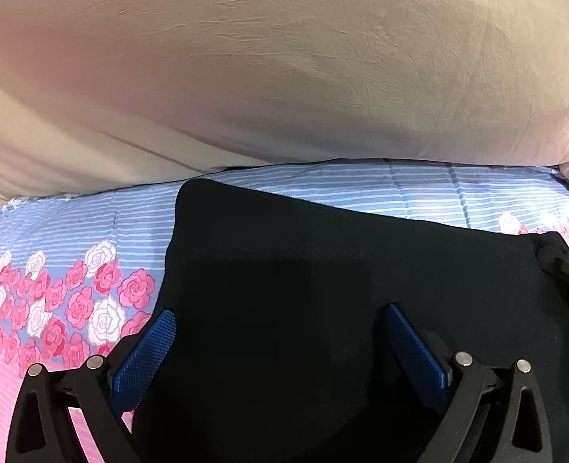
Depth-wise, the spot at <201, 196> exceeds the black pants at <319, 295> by twenty-nine millimetres.
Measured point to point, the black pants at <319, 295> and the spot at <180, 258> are seventy-seven millimetres apart.
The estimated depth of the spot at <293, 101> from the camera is one hundred twenty-five millimetres.
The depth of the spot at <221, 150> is one hundred eighty-two millimetres.
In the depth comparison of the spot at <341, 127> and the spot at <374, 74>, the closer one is the spot at <374, 74>.
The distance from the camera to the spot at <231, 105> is one hundred thirty millimetres.
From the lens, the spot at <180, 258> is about one hundred thirty-one millimetres away.
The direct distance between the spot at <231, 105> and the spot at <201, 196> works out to fifty-eight millimetres.
